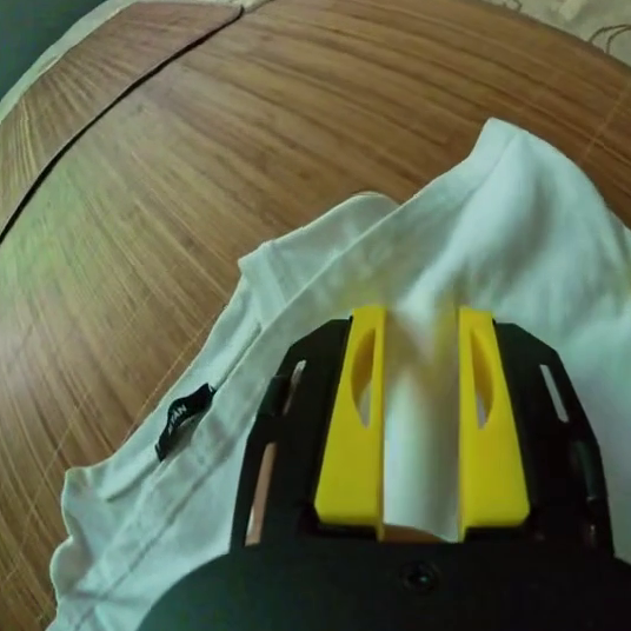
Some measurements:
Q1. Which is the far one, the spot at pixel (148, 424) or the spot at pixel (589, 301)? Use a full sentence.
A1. Of the spot at pixel (148, 424) and the spot at pixel (589, 301), the one sitting further away is the spot at pixel (148, 424).

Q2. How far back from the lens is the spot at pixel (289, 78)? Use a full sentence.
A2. The camera sees the spot at pixel (289, 78) at a depth of 13.0 inches.

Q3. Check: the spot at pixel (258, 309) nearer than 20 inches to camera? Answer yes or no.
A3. yes

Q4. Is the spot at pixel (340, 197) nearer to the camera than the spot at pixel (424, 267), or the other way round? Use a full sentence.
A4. Between the spot at pixel (424, 267) and the spot at pixel (340, 197), the one more in the foreground is the spot at pixel (424, 267).

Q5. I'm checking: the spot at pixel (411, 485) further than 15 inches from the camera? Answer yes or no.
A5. no

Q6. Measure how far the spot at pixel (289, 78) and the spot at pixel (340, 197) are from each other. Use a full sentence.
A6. Taking depth into account, the spot at pixel (289, 78) and the spot at pixel (340, 197) are 7.7 inches apart.

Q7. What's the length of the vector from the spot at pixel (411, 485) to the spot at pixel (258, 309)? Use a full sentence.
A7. As the crow flies, the spot at pixel (411, 485) to the spot at pixel (258, 309) is 5.7 inches.

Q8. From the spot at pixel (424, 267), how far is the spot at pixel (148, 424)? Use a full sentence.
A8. The actual distance between the spot at pixel (424, 267) and the spot at pixel (148, 424) is close to 8.7 inches.

